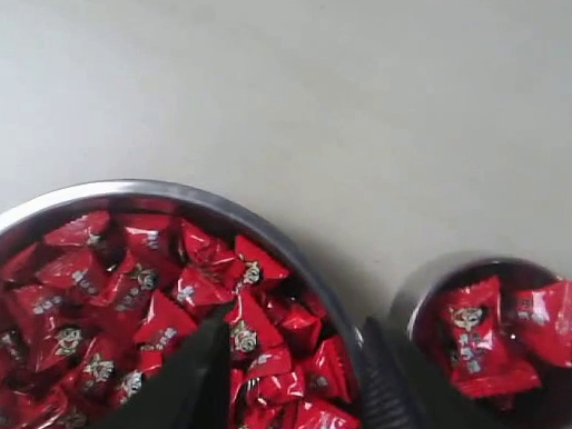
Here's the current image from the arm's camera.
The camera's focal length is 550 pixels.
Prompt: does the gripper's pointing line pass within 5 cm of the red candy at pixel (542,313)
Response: no

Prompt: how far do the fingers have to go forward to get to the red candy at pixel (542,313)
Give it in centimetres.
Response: 6.3 cm

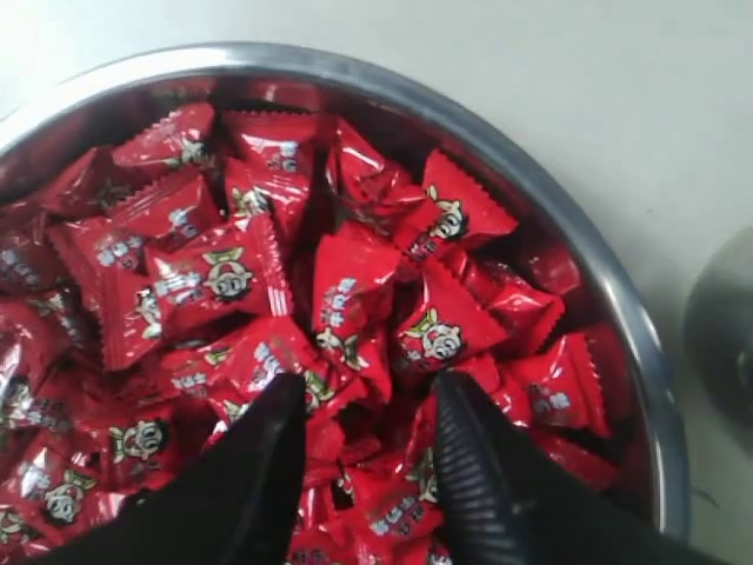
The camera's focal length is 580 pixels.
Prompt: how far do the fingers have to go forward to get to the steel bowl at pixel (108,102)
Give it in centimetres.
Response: 6.9 cm

